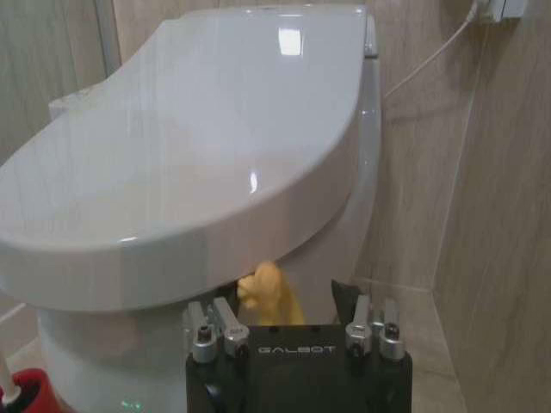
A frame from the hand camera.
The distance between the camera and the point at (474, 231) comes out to 62.8 cm.
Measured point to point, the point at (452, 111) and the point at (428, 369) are 43.9 cm apart.
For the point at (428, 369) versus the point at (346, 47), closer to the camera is the point at (346, 47).
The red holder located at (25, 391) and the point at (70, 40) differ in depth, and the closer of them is the red holder located at (25, 391).
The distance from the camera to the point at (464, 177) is 66.1 cm.
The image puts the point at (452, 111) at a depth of 64.1 cm.
